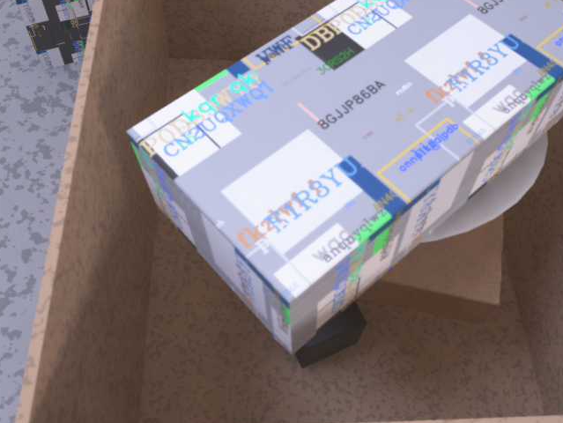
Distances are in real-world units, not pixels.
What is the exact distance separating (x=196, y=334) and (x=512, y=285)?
0.257m

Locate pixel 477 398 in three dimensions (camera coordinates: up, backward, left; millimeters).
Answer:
(-138, -423, -145)

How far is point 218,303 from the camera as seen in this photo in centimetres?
45.0

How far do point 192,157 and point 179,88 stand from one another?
328 millimetres

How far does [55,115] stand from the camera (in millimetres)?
538

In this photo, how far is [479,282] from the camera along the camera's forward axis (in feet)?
1.115

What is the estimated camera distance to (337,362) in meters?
0.431

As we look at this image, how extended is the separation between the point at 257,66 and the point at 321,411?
25.3 cm

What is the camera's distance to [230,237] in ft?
0.757

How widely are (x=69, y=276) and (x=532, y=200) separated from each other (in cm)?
34.4

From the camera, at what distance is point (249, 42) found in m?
0.565

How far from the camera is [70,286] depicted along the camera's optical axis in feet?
0.797

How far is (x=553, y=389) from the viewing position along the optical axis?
408 mm

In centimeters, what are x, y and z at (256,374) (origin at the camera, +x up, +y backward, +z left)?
(-11.9, -42.3, 1.8)

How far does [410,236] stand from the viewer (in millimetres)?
277

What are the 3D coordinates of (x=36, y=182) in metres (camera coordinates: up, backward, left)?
(0.024, -0.500, 0.206)
